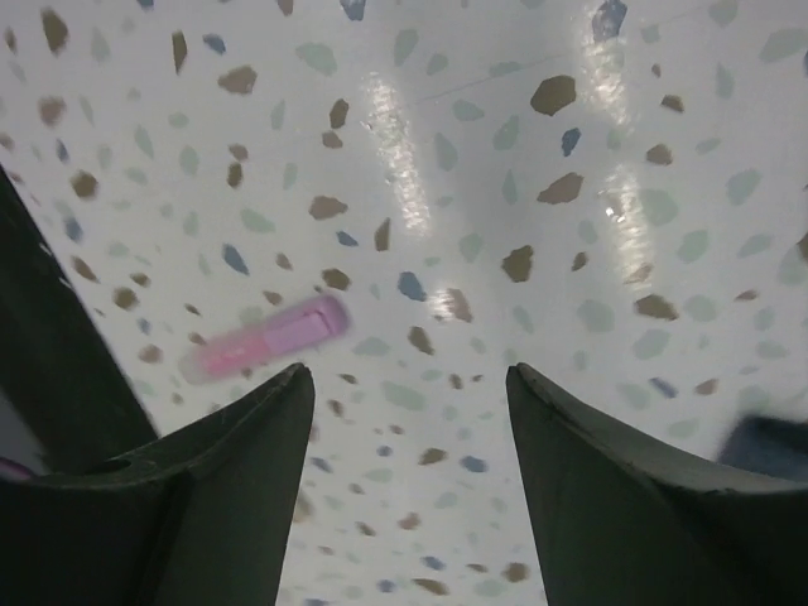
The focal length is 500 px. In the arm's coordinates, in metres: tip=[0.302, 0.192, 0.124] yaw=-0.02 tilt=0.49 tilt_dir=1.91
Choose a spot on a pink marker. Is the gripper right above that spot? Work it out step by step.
Pink marker: at (267, 338)
Going straight down, the gripper lands at: (452, 256)
Gap right in the image ~ -0.102 m
Gap up in the image ~ -0.051 m
Image right, in the arm's axes = (cos(yaw), sin(yaw)) = (cos(-0.02), sin(-0.02)) = (1.000, -0.020)
Image up, in the arm's axes = (-sin(yaw), cos(yaw)) = (0.020, 1.000)
Move = gap right * image right + gap up * image up = -0.102 * (1.000, -0.020) + (-0.051) * (0.020, 1.000) = (-0.103, -0.049) m
Goal = tip + move = (0.302, 0.192) + (-0.103, -0.049) = (0.199, 0.143) m
Length of the move = sqrt((-0.103)**2 + (-0.049)**2) = 0.114 m
Lined up (within 0.02 m)? 0.114 >= 0.02, so no
